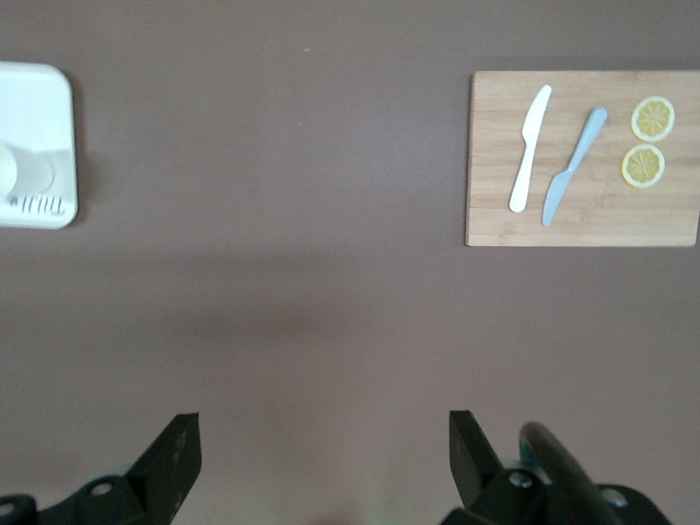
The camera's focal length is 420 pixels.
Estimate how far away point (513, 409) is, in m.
0.661
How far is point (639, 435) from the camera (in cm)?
66.8
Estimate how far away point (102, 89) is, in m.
0.586
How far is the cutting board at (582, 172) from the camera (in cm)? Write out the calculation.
Actual size ~ 24.0 cm
Opposite edges: (582, 71), (582, 245)
Size in the image = 245 - 71 = 174 px
Distance from the camera = focal length * actual size / size in the image = 420 * 24.0 / 174 = 57.9 cm
